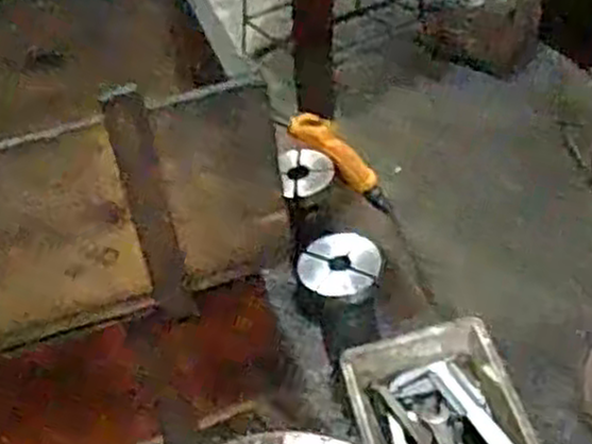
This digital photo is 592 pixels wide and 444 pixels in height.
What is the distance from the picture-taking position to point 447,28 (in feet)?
7.886

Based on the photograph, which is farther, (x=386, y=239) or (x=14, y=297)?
(x=386, y=239)

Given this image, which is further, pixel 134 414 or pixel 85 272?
pixel 134 414

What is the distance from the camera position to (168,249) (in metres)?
0.542

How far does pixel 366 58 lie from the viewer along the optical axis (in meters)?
2.377

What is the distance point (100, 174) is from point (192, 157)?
0.187ft

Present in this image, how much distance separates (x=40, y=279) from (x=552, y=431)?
1136mm

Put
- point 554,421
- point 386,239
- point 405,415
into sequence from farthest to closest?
1. point 554,421
2. point 386,239
3. point 405,415

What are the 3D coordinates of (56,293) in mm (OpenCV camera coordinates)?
(-157, 47, 547)

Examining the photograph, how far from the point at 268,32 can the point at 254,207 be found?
2.306 m

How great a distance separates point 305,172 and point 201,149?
10.71 inches

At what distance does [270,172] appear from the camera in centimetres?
56.2

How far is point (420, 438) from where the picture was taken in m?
0.645

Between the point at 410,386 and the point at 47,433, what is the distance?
0.296 metres

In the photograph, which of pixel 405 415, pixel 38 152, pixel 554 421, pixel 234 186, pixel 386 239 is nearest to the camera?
pixel 38 152

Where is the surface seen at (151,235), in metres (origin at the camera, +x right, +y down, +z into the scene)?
(-0.093, 0.009, 0.535)

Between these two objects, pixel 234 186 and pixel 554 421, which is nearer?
pixel 234 186

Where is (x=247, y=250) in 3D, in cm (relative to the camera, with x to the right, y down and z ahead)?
(-3.4, 2.0, 57.6)

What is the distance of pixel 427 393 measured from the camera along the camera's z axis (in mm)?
676

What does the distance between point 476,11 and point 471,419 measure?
1959 mm

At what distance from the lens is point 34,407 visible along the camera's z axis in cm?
65.0

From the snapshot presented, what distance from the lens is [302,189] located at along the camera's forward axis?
30.59 inches

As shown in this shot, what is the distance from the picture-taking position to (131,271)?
21.56 inches
